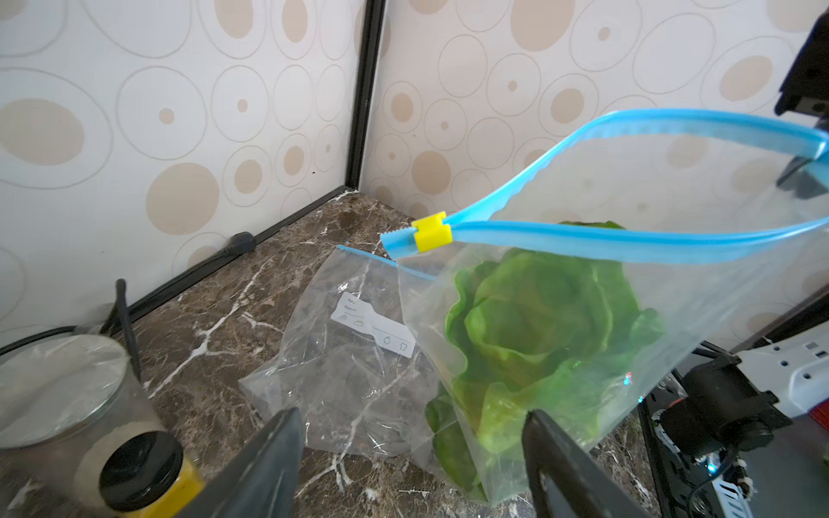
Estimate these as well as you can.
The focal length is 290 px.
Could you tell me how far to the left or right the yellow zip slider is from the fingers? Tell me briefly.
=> Roughly 0.9 cm to the right.
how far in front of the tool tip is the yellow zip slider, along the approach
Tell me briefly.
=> Still 8.0 cm.
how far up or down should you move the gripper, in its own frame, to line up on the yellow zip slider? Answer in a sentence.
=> Go 3.4 cm up.
